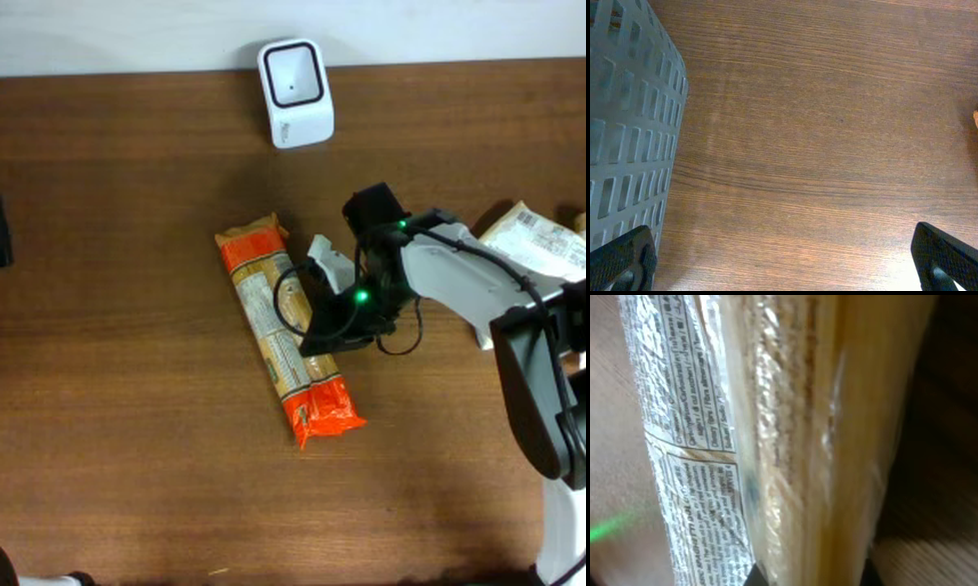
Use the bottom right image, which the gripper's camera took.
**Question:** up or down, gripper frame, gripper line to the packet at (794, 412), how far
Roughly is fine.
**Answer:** up by 5 centimetres

